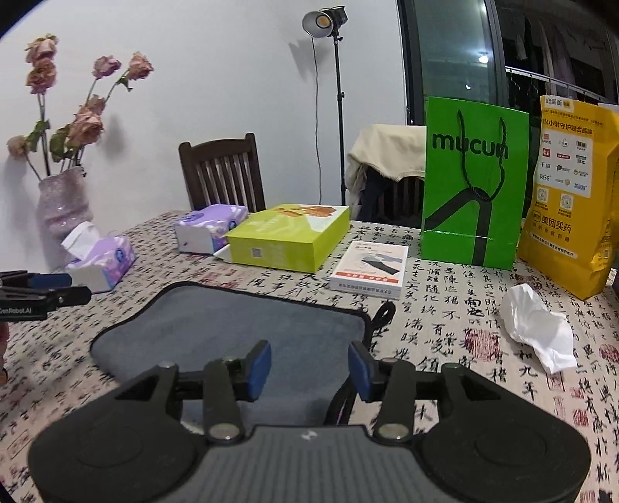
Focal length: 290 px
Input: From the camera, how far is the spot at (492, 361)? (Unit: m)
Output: 0.249m.
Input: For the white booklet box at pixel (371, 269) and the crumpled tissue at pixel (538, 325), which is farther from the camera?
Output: The white booklet box.
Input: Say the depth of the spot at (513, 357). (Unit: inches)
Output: 9.7in.
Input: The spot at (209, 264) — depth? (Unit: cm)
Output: 49.1cm.
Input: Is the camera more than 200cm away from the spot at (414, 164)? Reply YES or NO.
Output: NO.
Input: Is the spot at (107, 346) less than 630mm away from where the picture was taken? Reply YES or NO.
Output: YES.
